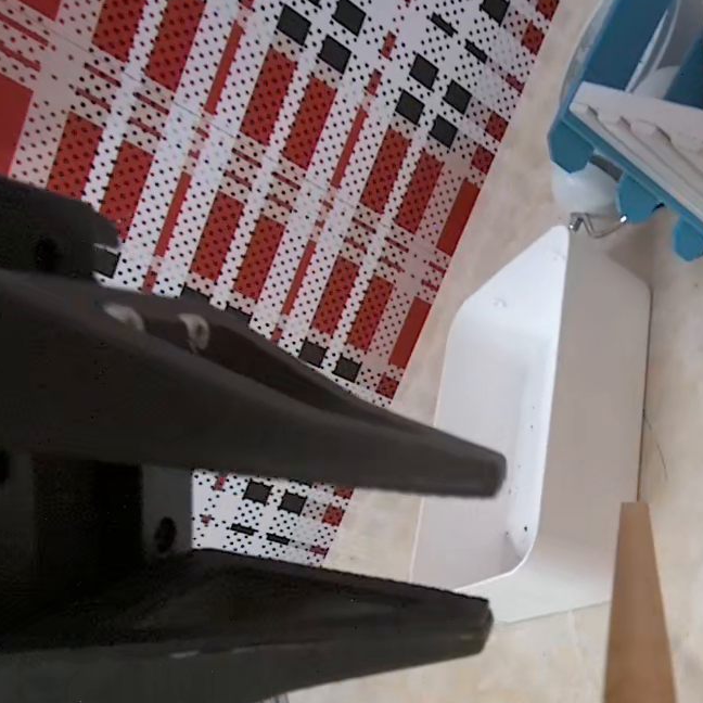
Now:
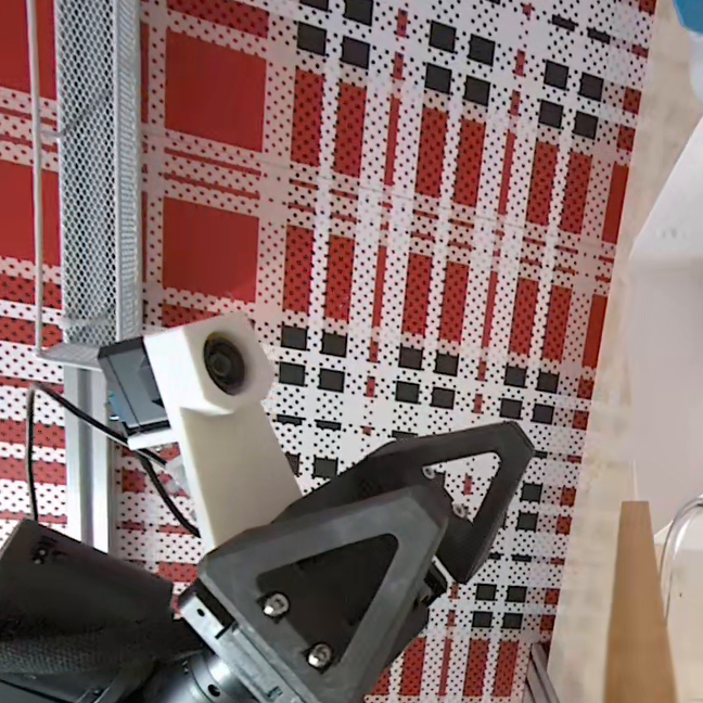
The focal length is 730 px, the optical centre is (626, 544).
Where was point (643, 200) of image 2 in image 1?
[487, 235]
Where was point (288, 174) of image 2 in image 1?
[84, 56]
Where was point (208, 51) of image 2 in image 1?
out of view
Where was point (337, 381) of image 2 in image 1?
hidden
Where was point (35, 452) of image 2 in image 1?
out of view
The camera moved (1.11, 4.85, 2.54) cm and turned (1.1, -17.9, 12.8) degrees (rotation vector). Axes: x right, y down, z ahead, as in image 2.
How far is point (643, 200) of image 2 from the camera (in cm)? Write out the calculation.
Same point in image 1: (487, 235)
Lens distortion: small, but non-square pixels can throw off triangulation
Depth by eye ≈ 60.9 cm
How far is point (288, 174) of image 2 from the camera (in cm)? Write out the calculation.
Same point in image 1: (84, 56)
Lens distortion: small, but non-square pixels can throw off triangulation
Depth by eye ≈ 62.6 cm
